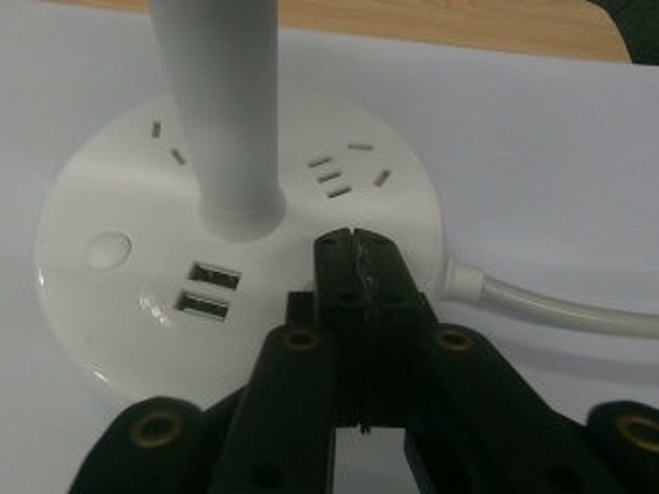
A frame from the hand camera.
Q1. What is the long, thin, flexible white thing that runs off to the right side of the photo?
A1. It is a power cable.

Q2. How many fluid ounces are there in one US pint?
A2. 16 fluid ounces

Q3. What's the z-distance of the round button @ <106, 248> from the camera? Use a full sentence.
A3. The camera is separated from the round button @ <106, 248> by 120 millimeters.

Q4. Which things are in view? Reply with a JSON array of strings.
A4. ["black gripper", "round white power strip base", "white post", "USB ports", "power outlets", "round button", "white cable", "white surface", "wooden surface"]

Q5. how far apart the round button @ <106, 248> and the USB ports @ <215, 276>
Use a full sentence.
A5. The USB ports @ <215, 276> lies at a distance from the round button @ <106, 248> of about 32 millimeters.

Q6. Quick one: depth of pixel <596, 301>? Use a full sentence.
A6. In camera coordinates, pixel <596, 301> has a depth of 160 millimeters.

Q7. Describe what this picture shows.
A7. A black robot gripper is held over a round white power strip base with USB ports, power outlets and an upright white post, resting on a white surface.

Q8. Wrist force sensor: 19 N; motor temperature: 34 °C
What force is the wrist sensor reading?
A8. The wrist sensor is reading 19 N.

